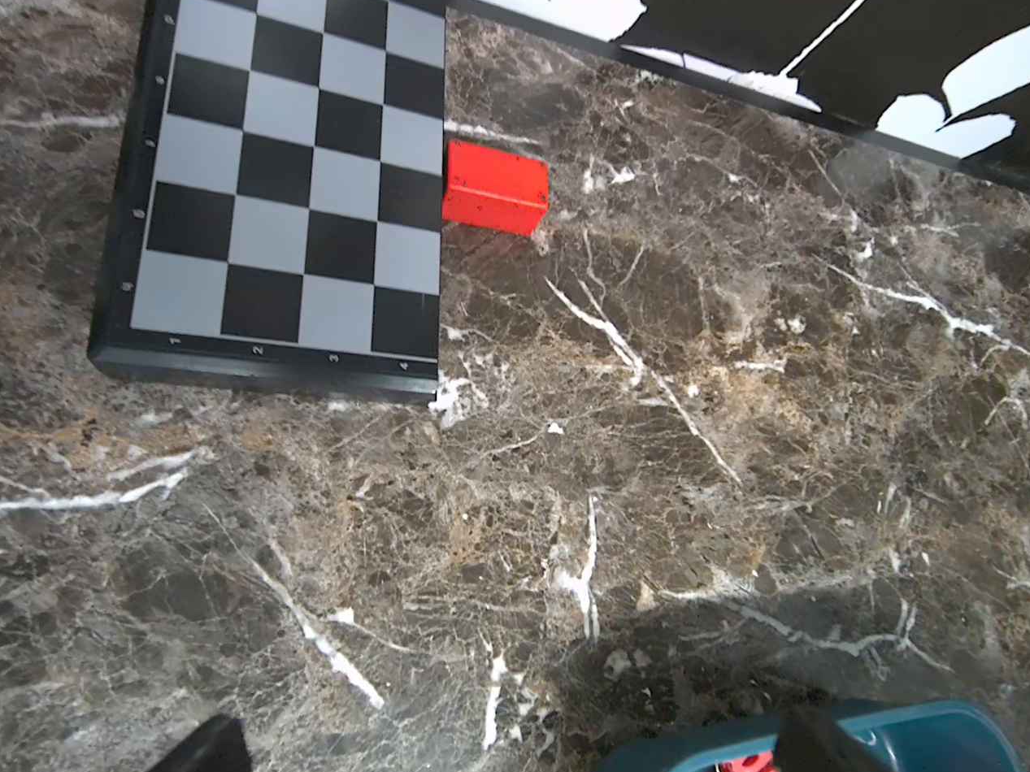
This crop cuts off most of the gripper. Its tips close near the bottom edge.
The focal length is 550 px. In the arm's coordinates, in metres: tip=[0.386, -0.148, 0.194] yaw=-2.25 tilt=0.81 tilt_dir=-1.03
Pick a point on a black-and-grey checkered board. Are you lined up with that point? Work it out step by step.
Black-and-grey checkered board: at (289, 171)
Going straight down, the gripper lands at: (376, 648)
Error right in the picture ≈ -0.057 m
Error up in the picture ≈ 0.202 m
Picture right, in the arm's axes = (cos(yaw), sin(yaw)) = (cos(-2.25), sin(-2.25)) = (-0.628, -0.778)
Picture up, in the arm's axes = (-sin(yaw), cos(yaw)) = (0.778, -0.628)
Move = error right * picture right + error up * picture up = -0.057 * (-0.628, -0.778) + 0.202 * (0.778, -0.628) = (0.193, -0.083) m
Goal = tip + move = (0.386, -0.148) + (0.193, -0.083) = (0.579, -0.231) m
Length of the move = sqrt(0.193^2 + (-0.083)^2) = 0.210 m
Lined up (within 0.02 m)? 0.210 >= 0.02, so no
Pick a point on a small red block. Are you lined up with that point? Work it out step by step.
Small red block: at (494, 188)
Going straight down, the gripper lands at: (376, 648)
Error right in the picture ≈ 0.043 m
Error up in the picture ≈ 0.220 m
Picture right, in the arm's axes = (cos(yaw), sin(yaw)) = (cos(-2.25), sin(-2.25)) = (-0.628, -0.778)
Picture up, in the arm's axes = (-sin(yaw), cos(yaw)) = (0.778, -0.628)
Move = error right * picture right + error up * picture up = 0.043 * (-0.628, -0.778) + 0.220 * (0.778, -0.628) = (0.144, -0.172) m
Goal = tip + move = (0.386, -0.148) + (0.144, -0.172) = (0.530, -0.320) m
Length of the move = sqrt(0.144^2 + (-0.172)^2) = 0.224 m
Lined up (within 0.02 m)? 0.224 >= 0.02, so no
